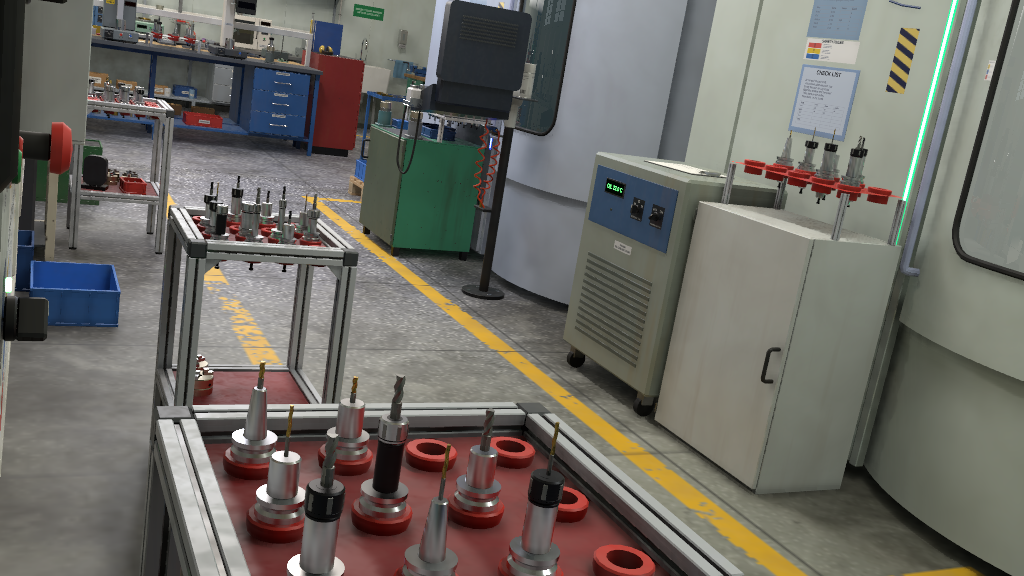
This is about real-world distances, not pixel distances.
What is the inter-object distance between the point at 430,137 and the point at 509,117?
0.976 meters

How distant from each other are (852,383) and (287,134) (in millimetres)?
7400

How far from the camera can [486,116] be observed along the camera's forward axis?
5045mm

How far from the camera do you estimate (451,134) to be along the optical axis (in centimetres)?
605.7

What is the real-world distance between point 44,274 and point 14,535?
2040mm

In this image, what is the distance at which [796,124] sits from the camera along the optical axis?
12.615ft

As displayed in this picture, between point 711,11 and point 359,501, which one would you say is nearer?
point 359,501

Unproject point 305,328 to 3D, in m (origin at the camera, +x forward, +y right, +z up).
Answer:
(2.966, -0.623, -0.122)

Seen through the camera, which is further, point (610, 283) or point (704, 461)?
point (610, 283)

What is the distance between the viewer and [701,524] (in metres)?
2.994

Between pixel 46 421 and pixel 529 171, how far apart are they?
2982 mm

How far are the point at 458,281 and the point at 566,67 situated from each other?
1.353m

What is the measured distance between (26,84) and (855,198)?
262.8cm

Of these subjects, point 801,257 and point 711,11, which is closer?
point 801,257

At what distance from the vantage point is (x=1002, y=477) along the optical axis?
2881 millimetres

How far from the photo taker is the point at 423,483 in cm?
105.9

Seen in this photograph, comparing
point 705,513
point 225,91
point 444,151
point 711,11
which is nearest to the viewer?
point 705,513

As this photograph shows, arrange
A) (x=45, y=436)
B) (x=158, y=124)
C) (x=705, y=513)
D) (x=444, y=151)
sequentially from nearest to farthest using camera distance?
(x=45, y=436), (x=705, y=513), (x=158, y=124), (x=444, y=151)

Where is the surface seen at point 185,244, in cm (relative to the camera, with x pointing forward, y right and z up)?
(242.0, -80.4, 10.7)

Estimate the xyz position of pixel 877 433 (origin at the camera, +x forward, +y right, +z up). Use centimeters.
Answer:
(347.3, 129.2, -51.4)

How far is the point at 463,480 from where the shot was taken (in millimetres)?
997

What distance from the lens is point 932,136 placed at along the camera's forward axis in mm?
3284

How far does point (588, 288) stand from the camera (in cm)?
418.1
